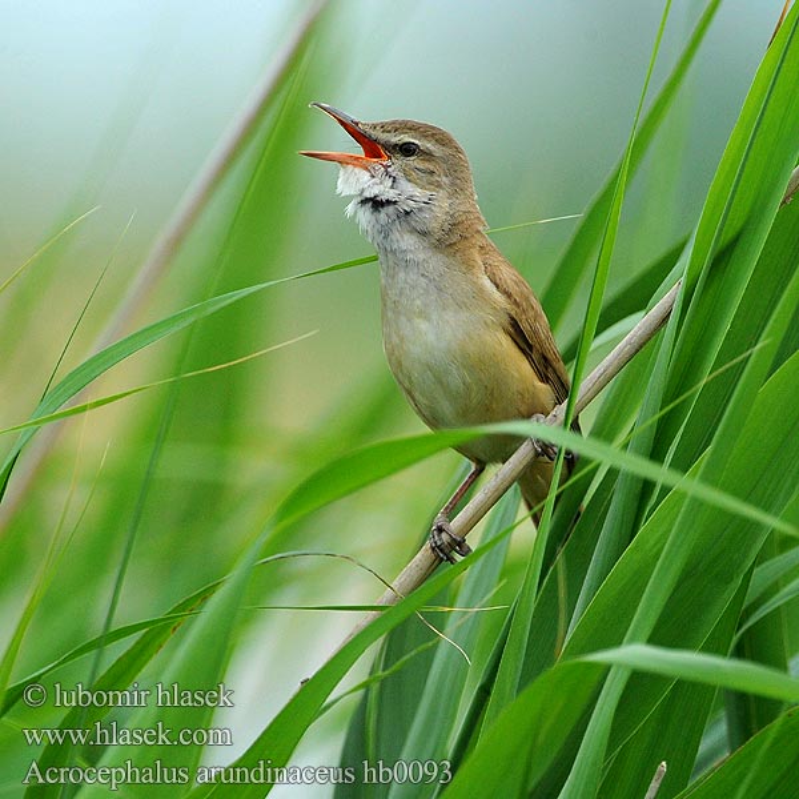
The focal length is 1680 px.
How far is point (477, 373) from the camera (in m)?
0.540
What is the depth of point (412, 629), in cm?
44.5
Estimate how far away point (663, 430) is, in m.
0.389
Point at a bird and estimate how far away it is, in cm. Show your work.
Position in the image: (448, 298)
Edge pixels: (384, 123), (528, 506)
Size in pixels = sqrt((528 - 384)^2 + (506 - 123)^2) = 409 px
True size: about 13.5 cm
Depth = focal length * true size / size in pixels = 1680 * 13.5 / 409 = 55.5 cm
